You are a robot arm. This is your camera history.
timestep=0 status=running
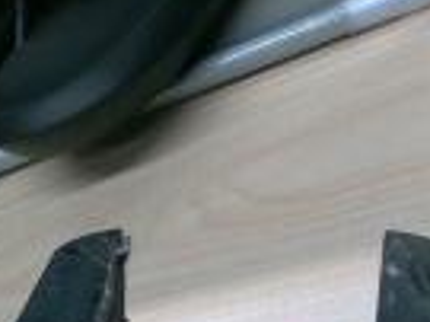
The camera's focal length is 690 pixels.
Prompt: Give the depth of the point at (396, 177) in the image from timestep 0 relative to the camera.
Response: 182 millimeters

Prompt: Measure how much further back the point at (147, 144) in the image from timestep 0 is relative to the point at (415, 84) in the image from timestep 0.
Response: 49 millimeters

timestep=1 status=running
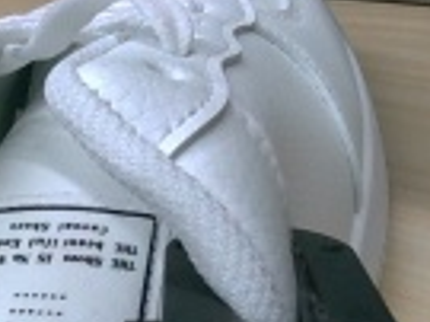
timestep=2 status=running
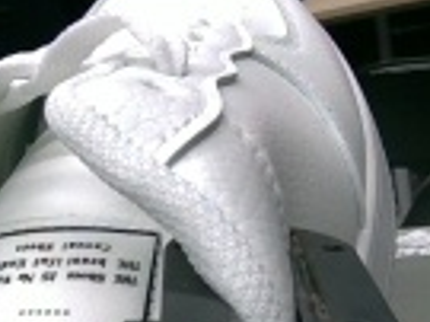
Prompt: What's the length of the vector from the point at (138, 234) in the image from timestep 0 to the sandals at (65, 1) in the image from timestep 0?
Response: 131 millimeters

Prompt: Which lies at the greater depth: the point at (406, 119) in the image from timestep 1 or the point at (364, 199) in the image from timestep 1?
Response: the point at (406, 119) in the image from timestep 1

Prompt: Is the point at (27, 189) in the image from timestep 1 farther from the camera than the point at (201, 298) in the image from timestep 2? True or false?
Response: true

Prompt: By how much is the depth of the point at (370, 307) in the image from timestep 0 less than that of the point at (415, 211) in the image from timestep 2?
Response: 1057 millimeters

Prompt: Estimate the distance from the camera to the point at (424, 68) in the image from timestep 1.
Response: 251 millimeters

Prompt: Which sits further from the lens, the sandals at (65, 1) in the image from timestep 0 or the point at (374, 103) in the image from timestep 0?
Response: the sandals at (65, 1) in the image from timestep 0

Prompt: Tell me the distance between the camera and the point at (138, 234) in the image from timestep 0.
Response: 218 millimeters

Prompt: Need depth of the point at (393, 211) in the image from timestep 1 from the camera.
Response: 207 millimeters

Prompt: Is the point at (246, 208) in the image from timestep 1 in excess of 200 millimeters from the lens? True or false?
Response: false

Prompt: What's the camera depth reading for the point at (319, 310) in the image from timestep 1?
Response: 84 millimeters

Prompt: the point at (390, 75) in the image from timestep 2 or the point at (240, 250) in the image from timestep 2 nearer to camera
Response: the point at (240, 250) in the image from timestep 2

